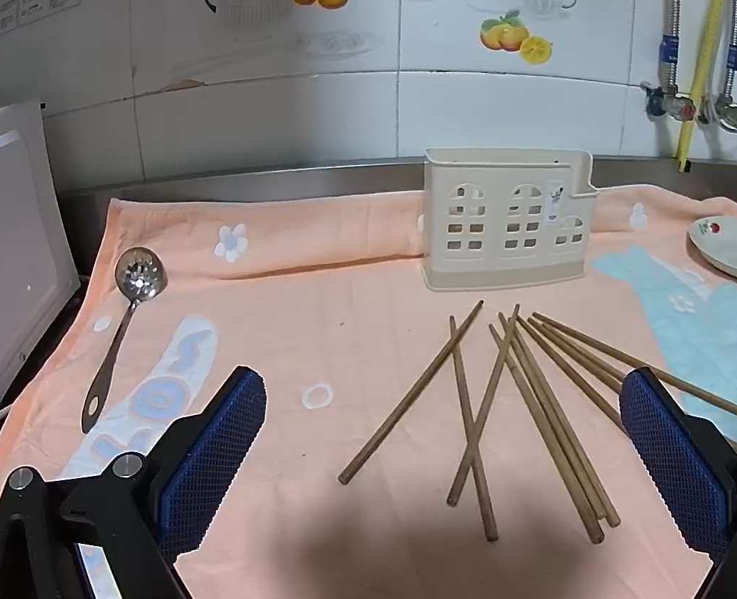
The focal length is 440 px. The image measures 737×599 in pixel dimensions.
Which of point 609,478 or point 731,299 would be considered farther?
point 731,299

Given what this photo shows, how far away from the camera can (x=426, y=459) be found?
0.946 ft

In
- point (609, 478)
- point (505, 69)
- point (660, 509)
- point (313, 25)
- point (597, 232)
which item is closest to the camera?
point (660, 509)

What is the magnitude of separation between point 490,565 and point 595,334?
0.26 m

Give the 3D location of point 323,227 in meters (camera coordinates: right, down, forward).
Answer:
(-0.053, -0.083, 0.508)

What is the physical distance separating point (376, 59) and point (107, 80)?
34.2 centimetres

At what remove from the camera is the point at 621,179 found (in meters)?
0.54

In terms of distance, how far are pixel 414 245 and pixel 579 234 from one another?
19.6 cm

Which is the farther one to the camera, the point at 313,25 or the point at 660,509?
the point at 313,25

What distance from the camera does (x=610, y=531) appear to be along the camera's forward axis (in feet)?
0.71

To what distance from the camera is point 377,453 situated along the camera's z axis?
0.30 meters

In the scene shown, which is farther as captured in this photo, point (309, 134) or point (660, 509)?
point (309, 134)

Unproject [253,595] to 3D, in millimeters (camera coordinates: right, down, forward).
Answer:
(-73, 169, 205)

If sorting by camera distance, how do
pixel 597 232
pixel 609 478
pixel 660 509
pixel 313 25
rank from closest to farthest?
pixel 660 509 → pixel 609 478 → pixel 313 25 → pixel 597 232

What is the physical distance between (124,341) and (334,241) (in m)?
0.27

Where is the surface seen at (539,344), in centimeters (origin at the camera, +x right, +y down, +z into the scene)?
(15.5, 4.4, 38.2)

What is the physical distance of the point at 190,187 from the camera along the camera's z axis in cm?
48.8

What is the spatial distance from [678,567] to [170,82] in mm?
649

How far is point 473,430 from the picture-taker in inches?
12.07

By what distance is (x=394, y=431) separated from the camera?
0.31 m

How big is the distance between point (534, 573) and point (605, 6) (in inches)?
24.62

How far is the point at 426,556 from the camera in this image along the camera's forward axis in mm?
225

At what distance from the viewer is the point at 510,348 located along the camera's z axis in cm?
38.3
